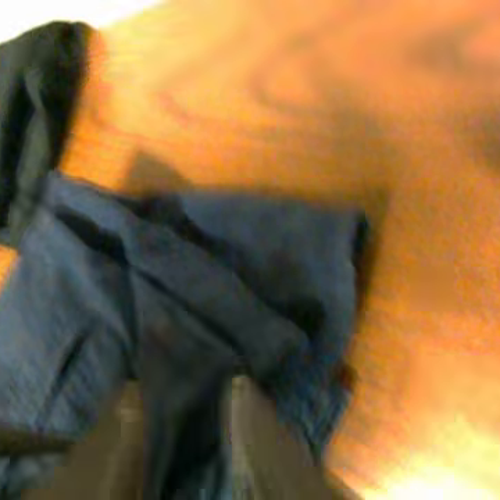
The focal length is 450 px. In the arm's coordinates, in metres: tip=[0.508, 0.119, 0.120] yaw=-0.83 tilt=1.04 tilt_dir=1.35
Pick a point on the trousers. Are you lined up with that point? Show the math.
Trousers: pixel (188, 290)
Going straight down, the gripper lands at: (409, 416)
Gap right in the image ≈ -0.086 m
Gap up in the image ≈ 0.061 m
Image right, in the arm's axes = (cos(yaw), sin(yaw)) = (cos(-0.83), sin(-0.83)) = (0.675, -0.738)
Image up, in the arm's axes = (-sin(yaw), cos(yaw)) = (0.738, 0.675)
Move = gap right × image right + gap up × image up = -0.086 × (0.675, -0.738) + 0.061 × (0.738, 0.675) = (-0.013, 0.105) m
Goal = tip + move = (0.508, 0.119) + (-0.013, 0.105) = (0.495, 0.224) m
Distance to move = √((-0.013)² + 0.105²) = 0.106 m
Lined up (within 0.02 m)? 0.106 ≥ 0.02, so no
